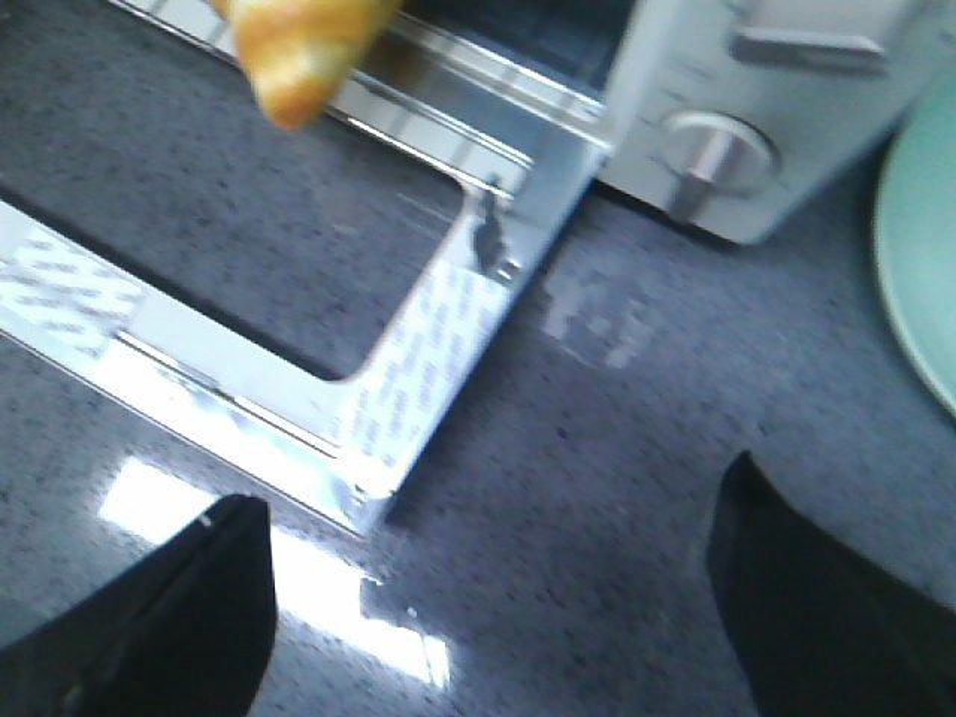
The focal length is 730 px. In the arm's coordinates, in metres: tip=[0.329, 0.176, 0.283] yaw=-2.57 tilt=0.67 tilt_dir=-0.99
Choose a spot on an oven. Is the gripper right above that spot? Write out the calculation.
Oven: at (714, 111)
Going straight down, the gripper lands at: (494, 561)
Gap right in the image: about 0.065 m
Gap up in the image: about 0.118 m
Image right, in the arm's axes = (cos(yaw), sin(yaw)) = (cos(-2.57), sin(-2.57)) = (-0.841, -0.541)
Image up, in the arm's axes = (-sin(yaw), cos(yaw)) = (0.541, -0.841)
Move = gap right * image right + gap up * image up = 0.065 * (-0.841, -0.541) + 0.118 * (0.541, -0.841) = (0.009, -0.134) m
Goal = tip + move = (0.329, 0.176) + (0.009, -0.134) = (0.338, 0.042) m
Distance to move = sqrt(0.009^2 + (-0.134)^2) = 0.134 m
Lined up (within 0.02 m)? 0.134 >= 0.02, so no
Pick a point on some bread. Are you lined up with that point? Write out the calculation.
Bread: at (300, 45)
Going straight down, the gripper lands at: (494, 561)
Gap right in the image: about -0.051 m
Gap up in the image: about 0.140 m
Image right, in the arm's axes = (cos(yaw), sin(yaw)) = (cos(-2.57), sin(-2.57)) = (-0.841, -0.541)
Image up, in the arm's axes = (-sin(yaw), cos(yaw)) = (0.541, -0.841)
Move = gap right * image right + gap up * image up = -0.051 * (-0.841, -0.541) + 0.140 * (0.541, -0.841) = (0.119, -0.090) m
Goal = tip + move = (0.329, 0.176) + (0.119, -0.090) = (0.448, 0.086) m
Distance to move = sqrt(0.119^2 + (-0.090)^2) = 0.149 m
Lined up (within 0.02 m)? 0.149 >= 0.02, so no
